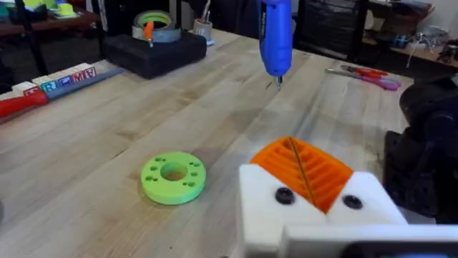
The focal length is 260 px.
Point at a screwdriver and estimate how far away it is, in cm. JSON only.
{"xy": [275, 36], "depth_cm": 33.1}
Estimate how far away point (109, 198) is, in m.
0.343
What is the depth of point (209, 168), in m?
0.407
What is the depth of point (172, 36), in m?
0.680
